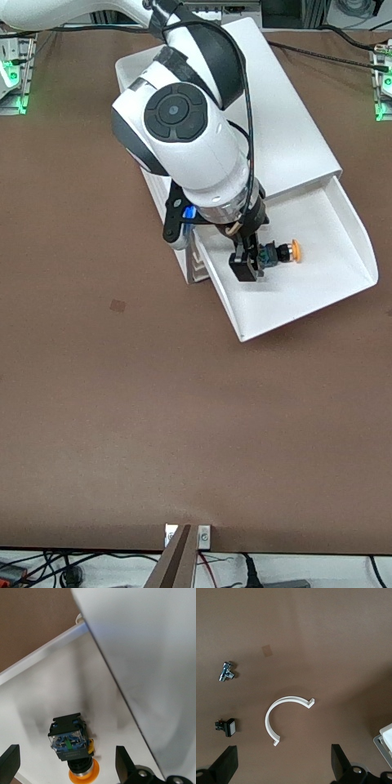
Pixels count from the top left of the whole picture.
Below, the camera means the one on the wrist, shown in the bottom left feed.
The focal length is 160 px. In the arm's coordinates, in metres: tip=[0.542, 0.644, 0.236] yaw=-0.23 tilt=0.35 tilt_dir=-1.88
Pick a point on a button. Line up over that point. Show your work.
Button: pixel (70, 741)
Spot straight below the gripper: (69, 747)
Gap right in the picture ≈ 0.001 m
Gap up in the picture ≈ 0.007 m
Picture right, in the arm's axes = (cos(yaw), sin(yaw)) = (cos(-0.23), sin(-0.23)) = (0.974, -0.228)
Picture up, in the arm's axes = (-sin(yaw), cos(yaw)) = (0.228, 0.974)
Move = gap right * picture right + gap up * picture up = 0.001 * (0.974, -0.228) + 0.007 * (0.228, 0.974) = (0.003, 0.007) m
Target = tip + move = (0.542, 0.644) + (0.003, 0.007) = (0.545, 0.651) m
Distance to move = sqrt(0.003^2 + 0.007^2) = 0.008 m
Already lined up (within 0.02 m)? 0.008 < 0.02, so yes
